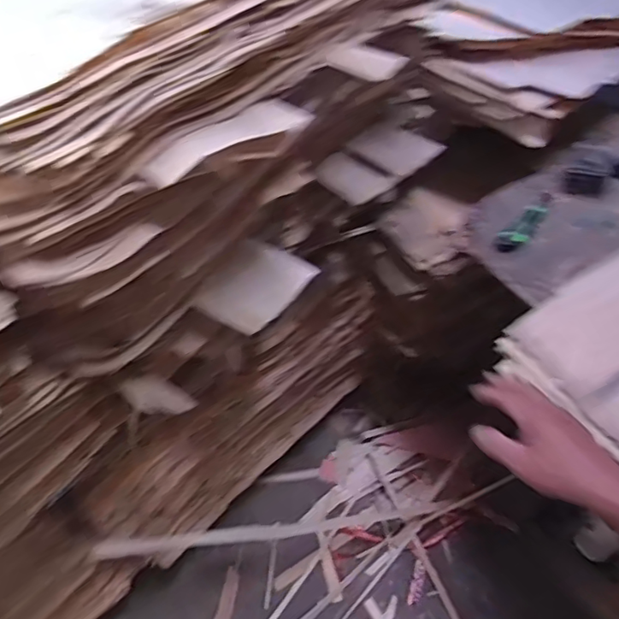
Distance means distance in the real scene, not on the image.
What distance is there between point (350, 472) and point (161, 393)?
3.332ft

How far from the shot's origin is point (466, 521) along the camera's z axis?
1419mm

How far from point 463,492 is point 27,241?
1273 millimetres

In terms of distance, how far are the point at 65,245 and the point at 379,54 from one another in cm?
48.4

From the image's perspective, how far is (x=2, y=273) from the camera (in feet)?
1.65

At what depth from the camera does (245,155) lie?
0.64m

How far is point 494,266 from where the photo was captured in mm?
990

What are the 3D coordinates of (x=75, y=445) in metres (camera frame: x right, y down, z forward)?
(-0.341, 0.197, 0.803)

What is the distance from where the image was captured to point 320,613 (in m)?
1.36

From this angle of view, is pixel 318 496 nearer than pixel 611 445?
No

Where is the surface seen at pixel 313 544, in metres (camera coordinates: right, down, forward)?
(0.010, 0.616, 1.448)

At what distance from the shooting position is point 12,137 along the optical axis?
49.0 centimetres

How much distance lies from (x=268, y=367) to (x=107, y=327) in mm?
609

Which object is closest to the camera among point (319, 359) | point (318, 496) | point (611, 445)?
point (611, 445)

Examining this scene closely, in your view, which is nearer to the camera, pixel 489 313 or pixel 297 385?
pixel 489 313

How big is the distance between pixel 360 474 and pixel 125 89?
123.3 cm

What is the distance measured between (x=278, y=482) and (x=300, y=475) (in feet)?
0.22

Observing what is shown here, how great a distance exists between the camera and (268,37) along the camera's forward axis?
26.44 inches

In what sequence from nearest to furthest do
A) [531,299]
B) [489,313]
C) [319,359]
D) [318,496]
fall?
1. [531,299]
2. [489,313]
3. [319,359]
4. [318,496]

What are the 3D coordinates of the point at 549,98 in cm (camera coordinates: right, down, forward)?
(47.8, -42.0, 110.0)

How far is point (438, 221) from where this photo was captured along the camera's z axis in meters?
1.33

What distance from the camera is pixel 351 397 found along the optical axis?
169.0 centimetres

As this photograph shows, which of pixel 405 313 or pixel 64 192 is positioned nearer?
pixel 64 192
